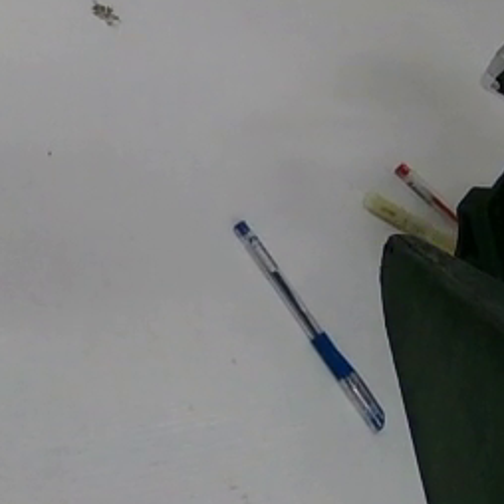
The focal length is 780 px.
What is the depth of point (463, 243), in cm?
42.1
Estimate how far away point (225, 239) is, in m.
0.483
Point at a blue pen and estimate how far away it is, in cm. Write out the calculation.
Pixel: (326, 348)
Endpoints: (239, 222), (382, 427)
Apparent span = √((382 − 239)² + (427 − 222)²) = 250 px
Real span ≈ 14.9 cm
Distance = focal length × real span / apparent span = 780 × 14.9 / 250 = 46.5 cm
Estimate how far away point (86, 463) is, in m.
0.394
